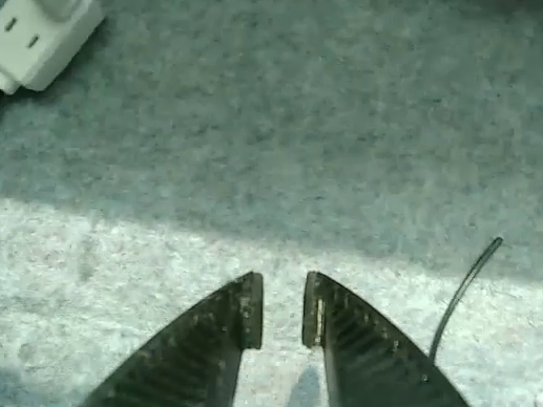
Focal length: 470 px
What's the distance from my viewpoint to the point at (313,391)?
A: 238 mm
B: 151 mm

A

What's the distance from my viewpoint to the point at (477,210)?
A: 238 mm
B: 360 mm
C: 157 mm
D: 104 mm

A

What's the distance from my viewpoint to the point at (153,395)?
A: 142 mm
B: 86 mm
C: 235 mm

B

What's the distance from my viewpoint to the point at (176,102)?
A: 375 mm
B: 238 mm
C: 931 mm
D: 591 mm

B

